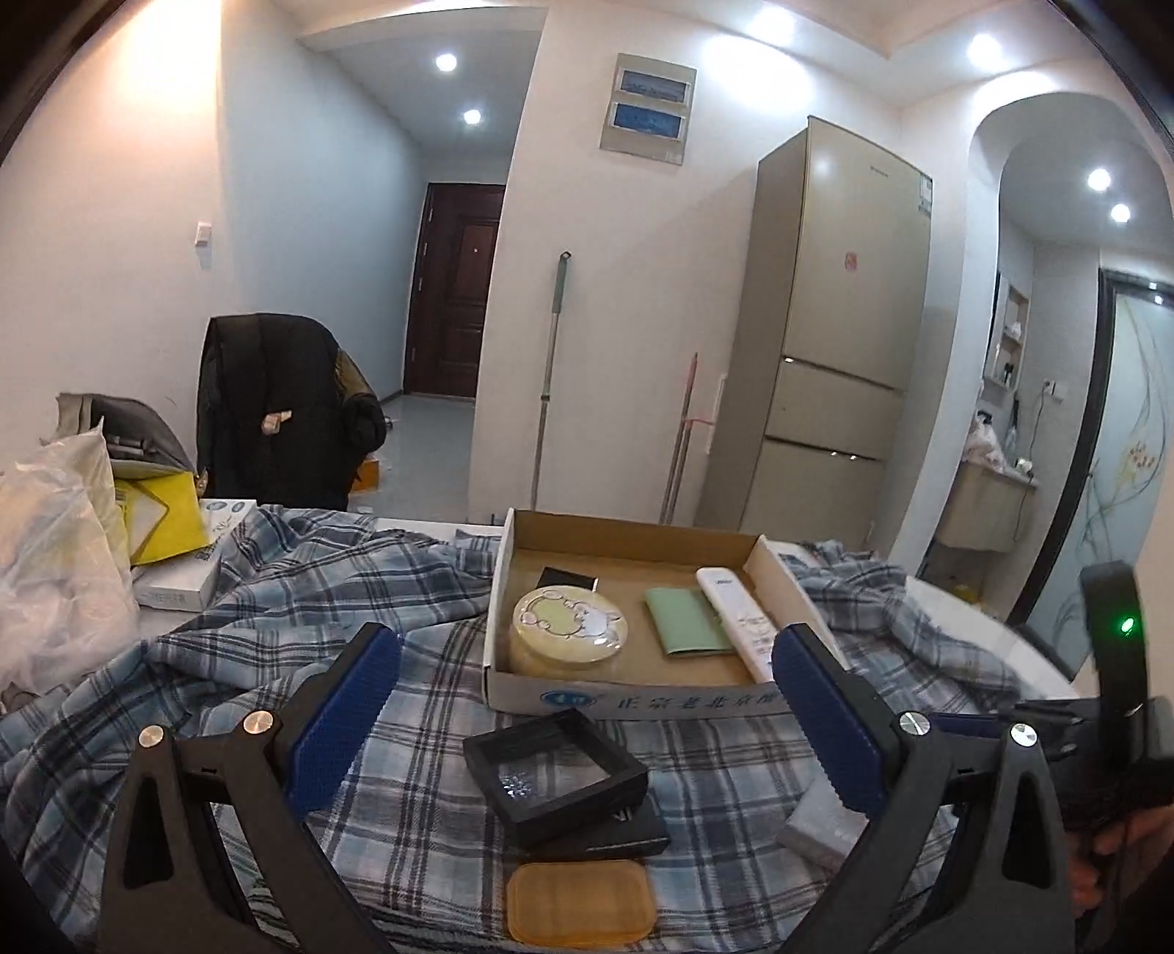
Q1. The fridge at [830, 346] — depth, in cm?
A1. 116.3 cm

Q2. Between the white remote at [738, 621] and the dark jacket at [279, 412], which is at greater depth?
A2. the dark jacket

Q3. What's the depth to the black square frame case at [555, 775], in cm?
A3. 20.5 cm

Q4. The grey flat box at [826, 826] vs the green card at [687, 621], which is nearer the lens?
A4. the grey flat box

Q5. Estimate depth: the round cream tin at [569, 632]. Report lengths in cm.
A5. 24.9 cm

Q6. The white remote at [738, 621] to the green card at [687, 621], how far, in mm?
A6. 40 mm

